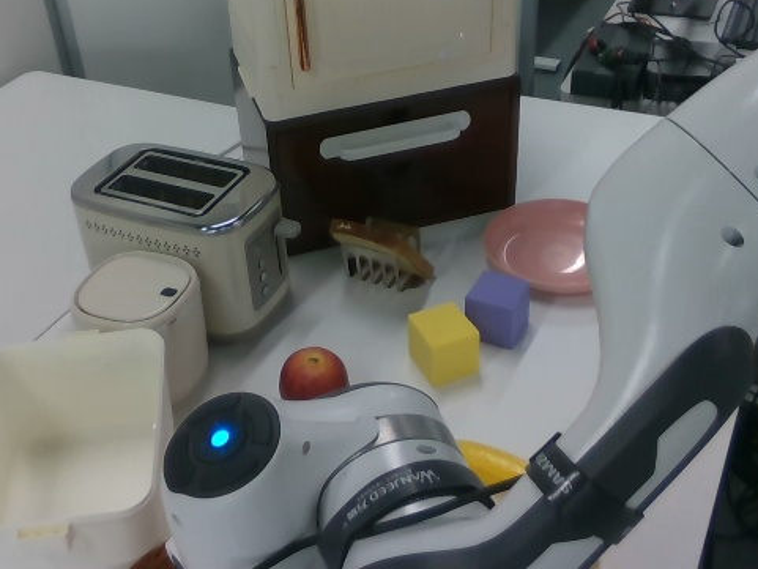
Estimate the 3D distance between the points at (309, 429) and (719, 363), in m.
0.215
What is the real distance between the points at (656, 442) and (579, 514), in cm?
5.1
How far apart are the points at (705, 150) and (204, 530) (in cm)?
32.7
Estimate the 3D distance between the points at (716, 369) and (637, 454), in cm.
5.6
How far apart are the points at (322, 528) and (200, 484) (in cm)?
9.0
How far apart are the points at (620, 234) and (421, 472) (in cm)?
16.7
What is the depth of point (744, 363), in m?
0.472
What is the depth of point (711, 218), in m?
0.476
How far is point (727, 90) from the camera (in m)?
0.496
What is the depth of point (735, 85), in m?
0.495
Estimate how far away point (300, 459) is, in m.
0.524
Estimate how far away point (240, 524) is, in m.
0.508
